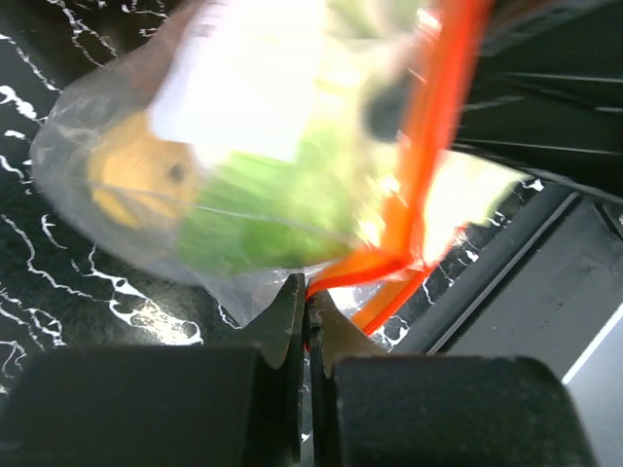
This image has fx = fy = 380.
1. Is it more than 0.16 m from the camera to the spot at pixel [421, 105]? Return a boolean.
False
